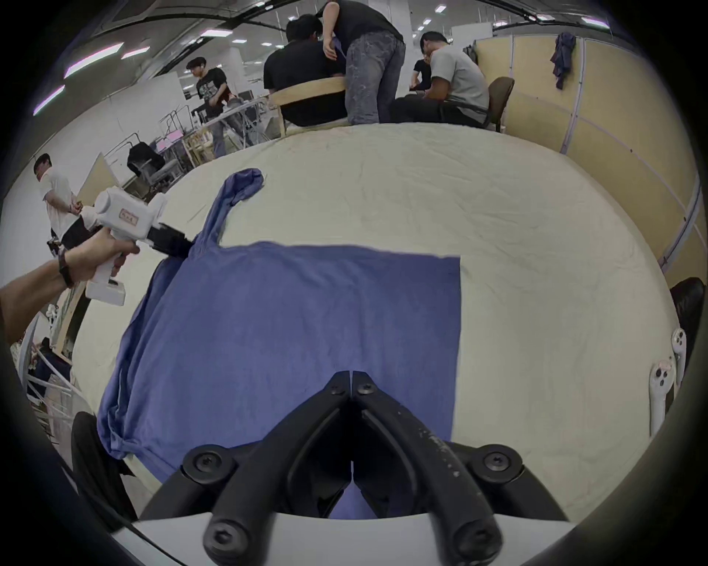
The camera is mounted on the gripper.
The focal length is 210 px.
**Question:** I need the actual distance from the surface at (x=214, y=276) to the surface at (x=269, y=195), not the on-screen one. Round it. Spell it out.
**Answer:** nine inches

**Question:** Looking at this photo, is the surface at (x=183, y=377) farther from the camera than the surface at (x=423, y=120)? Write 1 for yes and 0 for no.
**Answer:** 0

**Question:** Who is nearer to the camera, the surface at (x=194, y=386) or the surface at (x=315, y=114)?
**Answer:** the surface at (x=194, y=386)

